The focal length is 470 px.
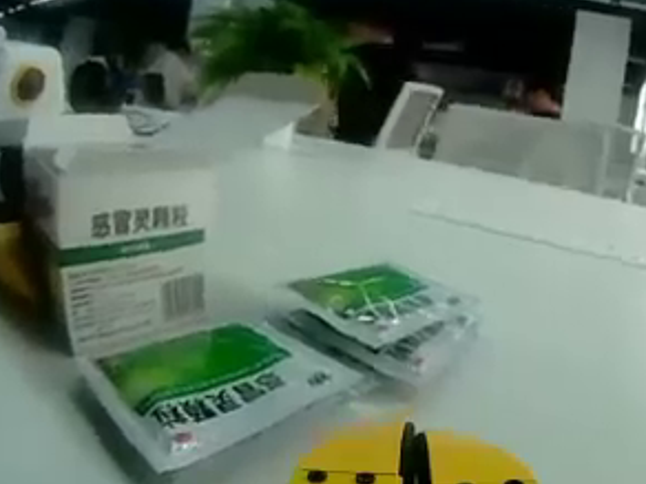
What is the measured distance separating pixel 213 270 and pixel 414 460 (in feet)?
0.718

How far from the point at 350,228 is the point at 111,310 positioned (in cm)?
27.6

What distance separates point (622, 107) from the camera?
4091 millimetres

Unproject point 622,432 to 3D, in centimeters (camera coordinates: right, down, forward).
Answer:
(11.7, 8.3, 15.2)

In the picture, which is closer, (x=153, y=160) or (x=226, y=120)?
(x=153, y=160)

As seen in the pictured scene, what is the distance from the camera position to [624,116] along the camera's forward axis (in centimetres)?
410.3

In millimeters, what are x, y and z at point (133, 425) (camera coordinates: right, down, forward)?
(-60, 56, 128)

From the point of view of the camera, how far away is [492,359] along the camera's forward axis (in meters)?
0.216

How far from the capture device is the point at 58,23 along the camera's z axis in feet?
13.713

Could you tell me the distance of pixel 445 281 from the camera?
1.046 feet

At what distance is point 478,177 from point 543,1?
4.299 metres

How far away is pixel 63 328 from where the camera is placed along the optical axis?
17.9 cm

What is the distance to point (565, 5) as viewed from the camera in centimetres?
390.7

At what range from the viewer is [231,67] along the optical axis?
87.0 centimetres

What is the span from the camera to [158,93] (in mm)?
3361

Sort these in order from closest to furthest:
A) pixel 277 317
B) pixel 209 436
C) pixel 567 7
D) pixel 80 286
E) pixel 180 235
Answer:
pixel 209 436
pixel 80 286
pixel 180 235
pixel 277 317
pixel 567 7

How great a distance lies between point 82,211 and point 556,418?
204 millimetres

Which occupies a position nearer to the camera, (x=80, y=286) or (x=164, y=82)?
(x=80, y=286)

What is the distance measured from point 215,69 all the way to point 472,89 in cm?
402.2

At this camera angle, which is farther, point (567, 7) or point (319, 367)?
point (567, 7)

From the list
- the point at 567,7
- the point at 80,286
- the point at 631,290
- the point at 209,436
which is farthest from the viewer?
the point at 567,7

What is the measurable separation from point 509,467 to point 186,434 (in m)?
0.087

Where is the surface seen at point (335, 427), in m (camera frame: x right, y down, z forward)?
(0.002, 0.067, 0.160)
